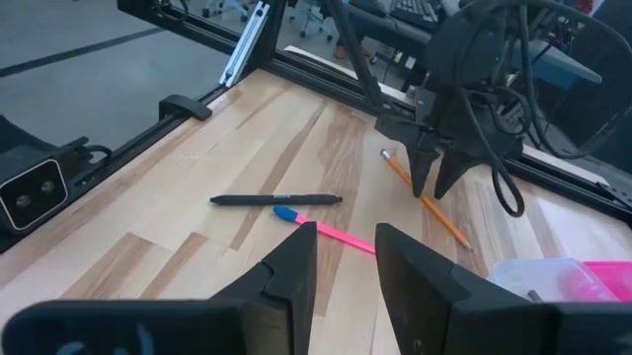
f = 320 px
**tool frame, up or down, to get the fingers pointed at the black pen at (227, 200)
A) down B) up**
A)

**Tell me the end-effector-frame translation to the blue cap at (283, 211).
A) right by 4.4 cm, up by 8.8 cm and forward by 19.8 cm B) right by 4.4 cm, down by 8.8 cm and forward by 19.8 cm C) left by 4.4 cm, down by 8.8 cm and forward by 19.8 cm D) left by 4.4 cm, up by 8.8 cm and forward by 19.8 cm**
C)

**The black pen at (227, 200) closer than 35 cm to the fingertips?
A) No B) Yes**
B)

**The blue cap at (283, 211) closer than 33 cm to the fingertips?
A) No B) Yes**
B)

